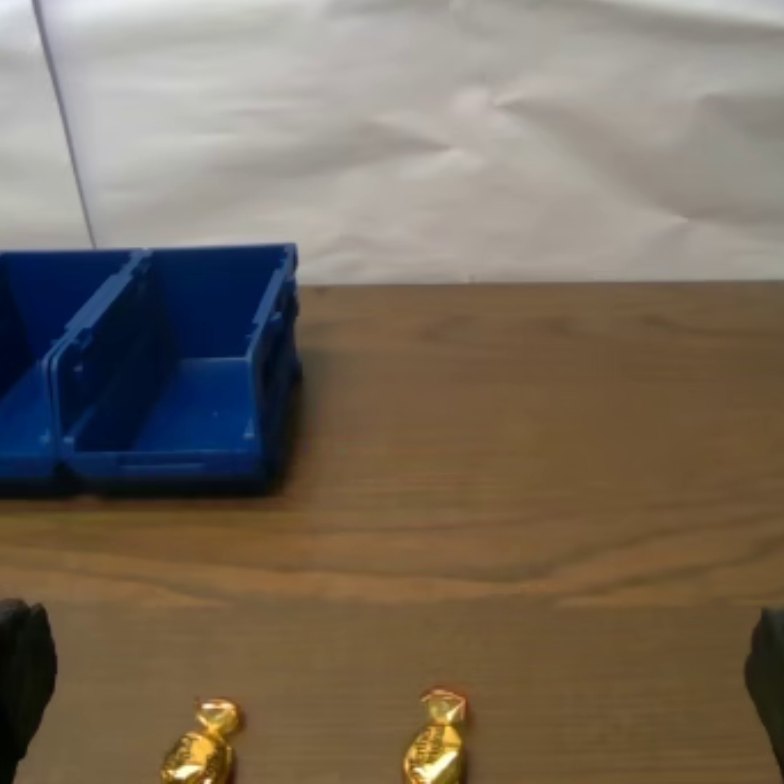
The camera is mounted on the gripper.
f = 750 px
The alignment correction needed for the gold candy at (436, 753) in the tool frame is 0 inches to the right and 6 inches down.
